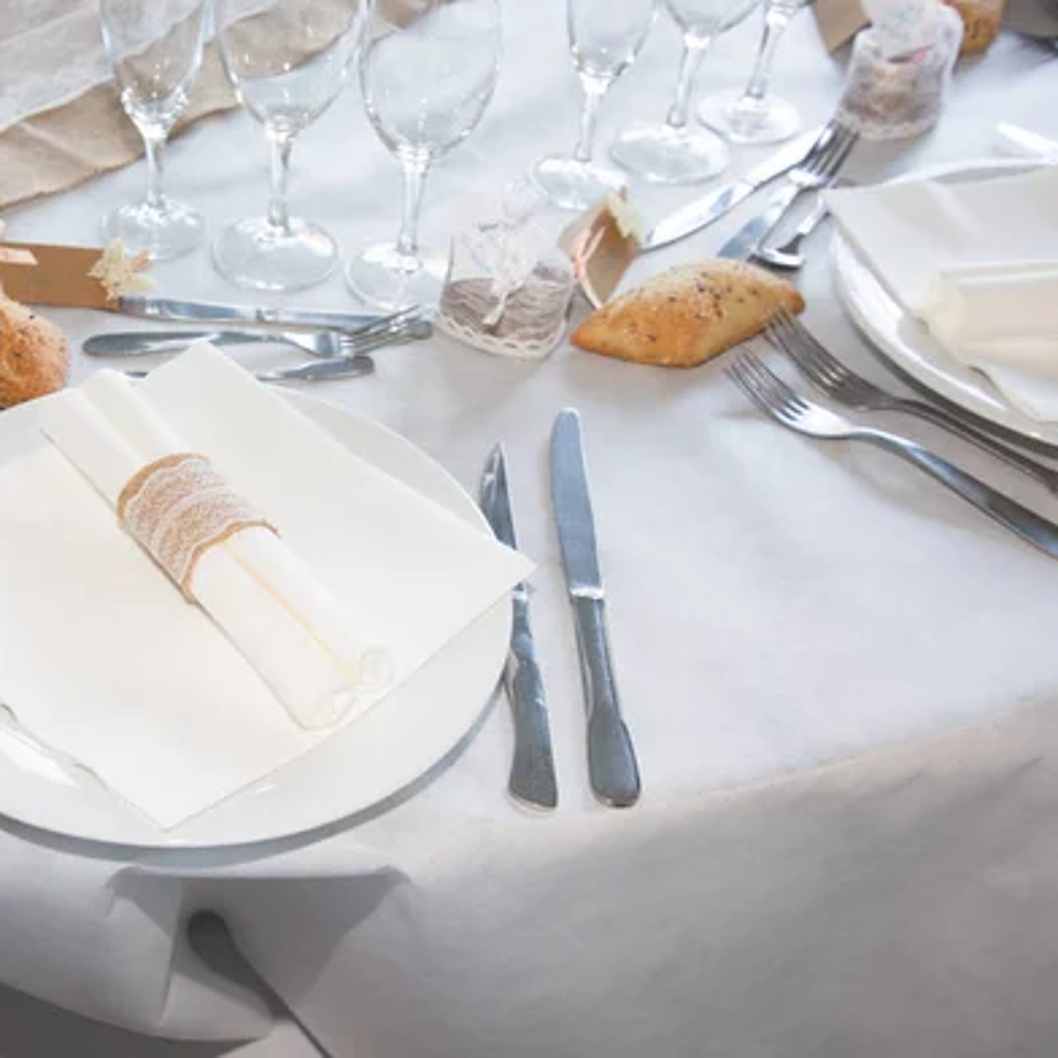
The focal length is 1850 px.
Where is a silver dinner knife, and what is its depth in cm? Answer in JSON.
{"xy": [589, 616], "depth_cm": 81.3}
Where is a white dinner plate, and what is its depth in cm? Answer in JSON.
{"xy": [79, 797], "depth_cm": 70.5}
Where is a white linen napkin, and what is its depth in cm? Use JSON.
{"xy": [136, 627], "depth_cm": 77.0}
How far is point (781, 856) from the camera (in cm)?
77.9
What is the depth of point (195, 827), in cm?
69.8
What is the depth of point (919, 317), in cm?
96.8
